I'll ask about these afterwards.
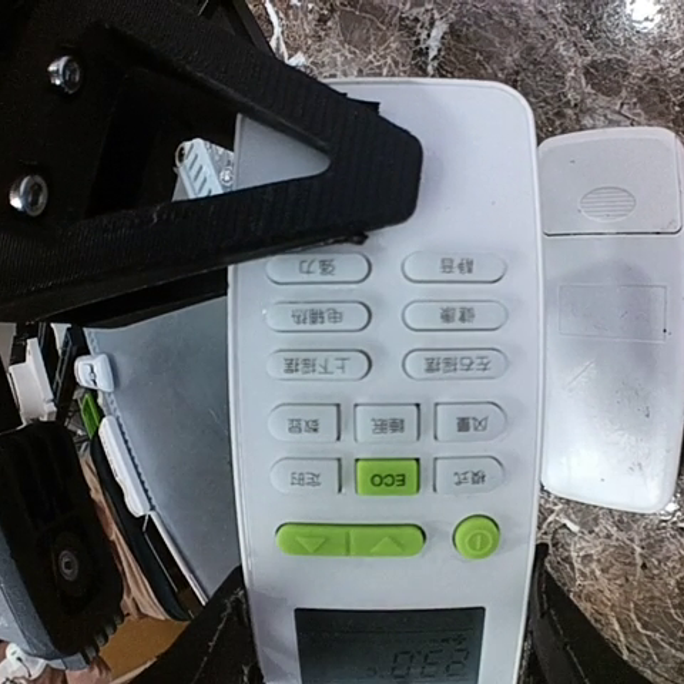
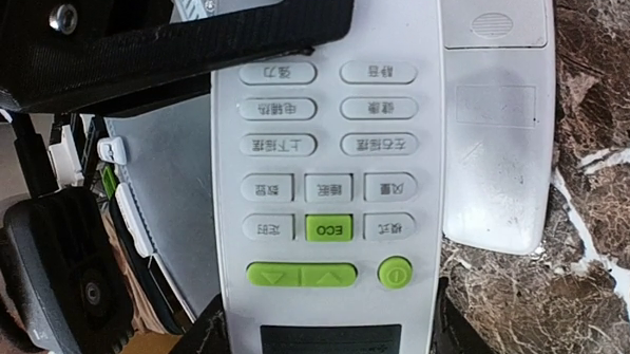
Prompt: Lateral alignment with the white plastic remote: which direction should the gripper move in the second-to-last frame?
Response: right

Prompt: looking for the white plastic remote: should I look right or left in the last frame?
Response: right

